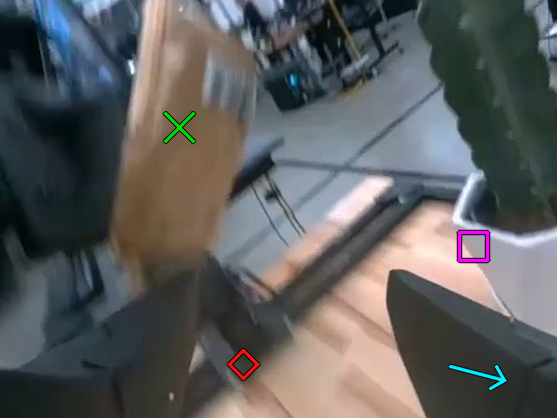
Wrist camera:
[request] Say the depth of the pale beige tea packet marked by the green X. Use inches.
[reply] 4.2
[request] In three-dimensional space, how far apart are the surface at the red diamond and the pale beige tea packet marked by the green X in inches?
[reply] 20.4
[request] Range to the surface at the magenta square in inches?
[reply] 15.1
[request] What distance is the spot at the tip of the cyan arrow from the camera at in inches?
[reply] 2.6
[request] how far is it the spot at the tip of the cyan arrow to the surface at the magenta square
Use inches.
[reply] 13.7
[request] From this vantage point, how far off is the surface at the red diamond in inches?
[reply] 22.3
